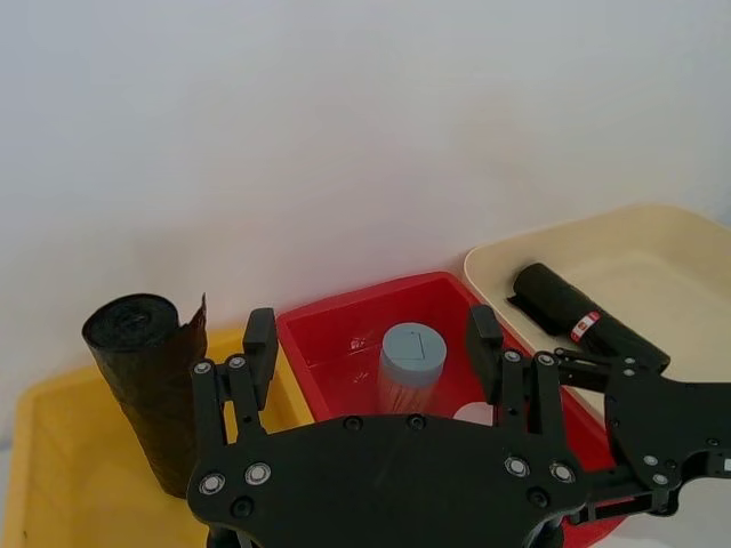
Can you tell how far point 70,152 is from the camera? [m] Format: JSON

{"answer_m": 0.26}

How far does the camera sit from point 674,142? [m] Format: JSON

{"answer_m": 0.56}

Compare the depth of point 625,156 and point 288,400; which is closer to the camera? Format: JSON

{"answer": "point 288,400"}

